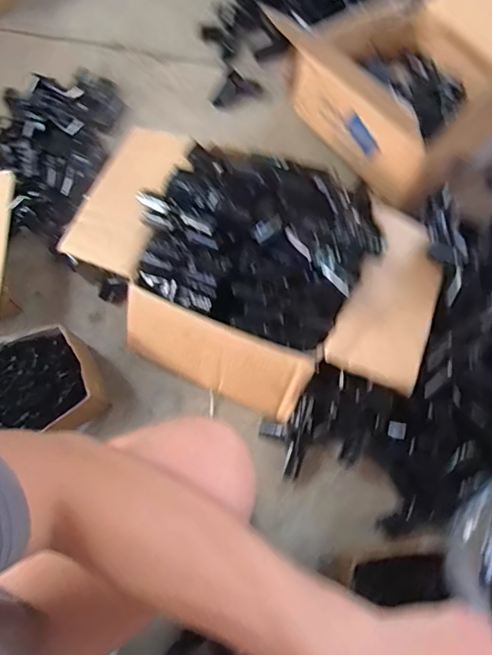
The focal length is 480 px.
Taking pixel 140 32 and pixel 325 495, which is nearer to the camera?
pixel 325 495

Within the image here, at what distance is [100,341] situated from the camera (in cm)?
85.1

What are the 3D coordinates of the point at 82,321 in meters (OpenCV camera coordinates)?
(-0.290, -0.010, 0.856)

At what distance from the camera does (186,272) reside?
2.379 ft

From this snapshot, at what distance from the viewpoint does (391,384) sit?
0.71 m

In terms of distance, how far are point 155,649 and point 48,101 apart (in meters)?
1.00

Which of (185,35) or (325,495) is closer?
(325,495)

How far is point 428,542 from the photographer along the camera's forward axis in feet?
2.15

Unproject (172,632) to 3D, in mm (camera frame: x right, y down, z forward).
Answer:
(-105, 437, 691)

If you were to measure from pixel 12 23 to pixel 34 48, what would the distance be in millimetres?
80

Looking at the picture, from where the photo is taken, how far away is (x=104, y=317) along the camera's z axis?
0.85m

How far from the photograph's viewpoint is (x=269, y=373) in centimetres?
73.2

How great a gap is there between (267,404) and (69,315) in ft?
1.27

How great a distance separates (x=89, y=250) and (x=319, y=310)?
37.2cm

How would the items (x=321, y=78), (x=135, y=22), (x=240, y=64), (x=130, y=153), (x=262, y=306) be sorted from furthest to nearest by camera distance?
(x=135, y=22) > (x=240, y=64) > (x=321, y=78) > (x=130, y=153) > (x=262, y=306)

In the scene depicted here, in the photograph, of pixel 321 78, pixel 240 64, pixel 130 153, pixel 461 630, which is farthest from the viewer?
pixel 240 64

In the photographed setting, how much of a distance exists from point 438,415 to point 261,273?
0.33m

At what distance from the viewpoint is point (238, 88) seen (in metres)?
0.99

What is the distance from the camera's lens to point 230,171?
0.79 m

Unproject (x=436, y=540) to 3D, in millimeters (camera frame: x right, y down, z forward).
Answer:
(258, 288, 653)

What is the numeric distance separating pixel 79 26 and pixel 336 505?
1.19m

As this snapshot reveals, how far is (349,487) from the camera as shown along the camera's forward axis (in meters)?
0.76

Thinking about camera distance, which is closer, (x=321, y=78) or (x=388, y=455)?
(x=388, y=455)
